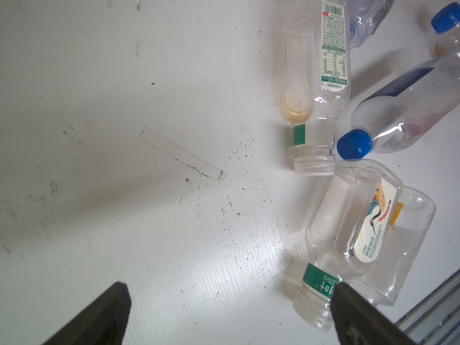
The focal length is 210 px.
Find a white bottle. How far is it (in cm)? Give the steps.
Pixel: (400, 112)
Edges: (385, 86), (419, 137)
Apparent span = √((419 − 385)² + (137 − 86)²) = 61 px
Actual span ≈ 6.4 cm
Distance = focal length × actual span ÷ apparent span = 210 × 6.4 ÷ 61 = 22.0 cm
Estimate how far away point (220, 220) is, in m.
0.212
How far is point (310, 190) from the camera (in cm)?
24.7
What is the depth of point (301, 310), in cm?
20.4
